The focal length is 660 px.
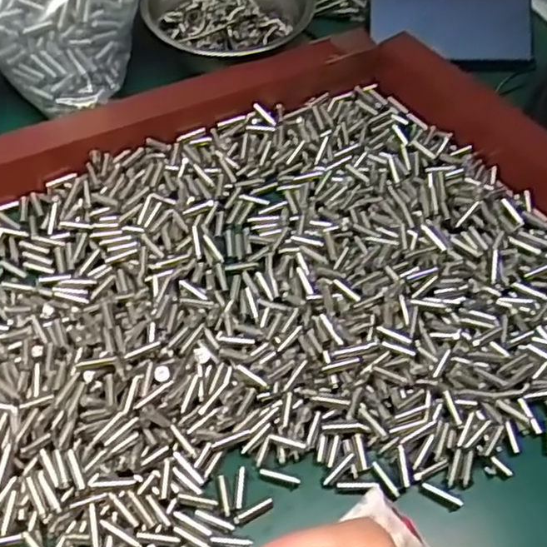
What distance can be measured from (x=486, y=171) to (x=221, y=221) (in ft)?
0.603

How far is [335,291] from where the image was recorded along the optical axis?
15.26 inches

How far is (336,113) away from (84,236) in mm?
199

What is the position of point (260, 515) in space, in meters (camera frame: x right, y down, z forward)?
(-0.007, 0.121, 0.324)

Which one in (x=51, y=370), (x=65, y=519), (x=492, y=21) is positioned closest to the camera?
(x=65, y=519)

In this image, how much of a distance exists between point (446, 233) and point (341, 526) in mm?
240

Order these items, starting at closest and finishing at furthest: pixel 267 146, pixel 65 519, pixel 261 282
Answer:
pixel 65 519
pixel 261 282
pixel 267 146

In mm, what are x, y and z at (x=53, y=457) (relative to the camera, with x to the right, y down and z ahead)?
(-110, 92, 321)

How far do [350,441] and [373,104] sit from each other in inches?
10.18

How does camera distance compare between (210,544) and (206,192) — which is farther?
(206,192)

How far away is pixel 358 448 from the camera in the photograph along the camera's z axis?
13.55 inches

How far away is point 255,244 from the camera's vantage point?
1.383 feet

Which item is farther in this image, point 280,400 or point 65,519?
point 280,400

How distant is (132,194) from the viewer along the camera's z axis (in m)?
0.430

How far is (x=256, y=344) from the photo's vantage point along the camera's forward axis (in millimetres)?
370

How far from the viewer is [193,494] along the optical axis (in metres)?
0.325

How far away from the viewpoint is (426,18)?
53.6cm

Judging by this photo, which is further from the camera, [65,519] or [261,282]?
[261,282]

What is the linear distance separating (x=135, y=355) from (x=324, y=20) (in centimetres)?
35.9

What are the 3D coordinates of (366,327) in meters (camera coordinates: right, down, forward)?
(0.052, 0.031, 0.373)

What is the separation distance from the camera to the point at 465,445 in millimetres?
344

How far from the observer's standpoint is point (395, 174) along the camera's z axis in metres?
0.449

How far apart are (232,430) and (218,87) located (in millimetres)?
241
